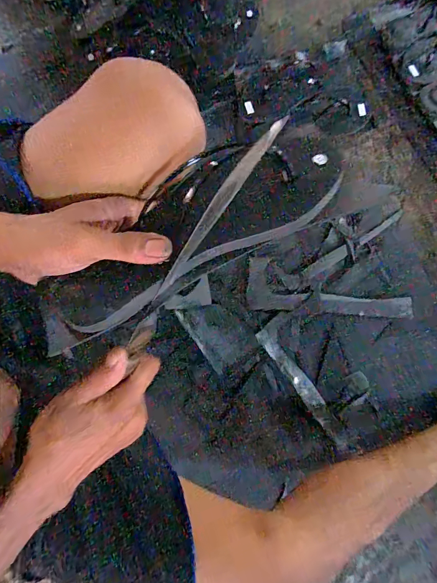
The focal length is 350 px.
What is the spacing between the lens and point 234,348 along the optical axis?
61.4 centimetres

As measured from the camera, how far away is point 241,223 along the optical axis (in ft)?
2.047

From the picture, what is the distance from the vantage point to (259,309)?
63.2 centimetres

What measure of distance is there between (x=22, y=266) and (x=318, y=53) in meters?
0.700

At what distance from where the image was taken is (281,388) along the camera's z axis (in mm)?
595

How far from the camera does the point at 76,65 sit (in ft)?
2.584

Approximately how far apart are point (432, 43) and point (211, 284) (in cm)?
63.4

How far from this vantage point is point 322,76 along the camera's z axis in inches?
27.12

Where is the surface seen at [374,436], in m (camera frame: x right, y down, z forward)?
(0.245, 0.228, 0.553)

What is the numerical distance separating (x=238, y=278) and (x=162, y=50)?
22.16 inches

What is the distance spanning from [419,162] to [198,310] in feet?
1.683

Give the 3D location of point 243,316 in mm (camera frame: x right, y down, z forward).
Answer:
(44, 44, 628)

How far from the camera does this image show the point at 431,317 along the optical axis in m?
0.629

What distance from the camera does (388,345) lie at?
62.6cm

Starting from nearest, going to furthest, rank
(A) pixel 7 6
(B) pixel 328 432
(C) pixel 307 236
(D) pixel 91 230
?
(D) pixel 91 230 < (B) pixel 328 432 < (C) pixel 307 236 < (A) pixel 7 6

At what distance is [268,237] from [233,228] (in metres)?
0.067

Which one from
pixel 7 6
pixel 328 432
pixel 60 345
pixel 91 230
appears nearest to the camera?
pixel 91 230

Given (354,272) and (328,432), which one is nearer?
(328,432)

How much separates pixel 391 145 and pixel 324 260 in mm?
272

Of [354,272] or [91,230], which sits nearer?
[91,230]

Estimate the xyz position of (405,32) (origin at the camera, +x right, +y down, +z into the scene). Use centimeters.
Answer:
(36.8, -50.9, 69.1)

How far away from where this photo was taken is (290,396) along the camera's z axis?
59.0cm

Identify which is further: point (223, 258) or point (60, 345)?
point (223, 258)
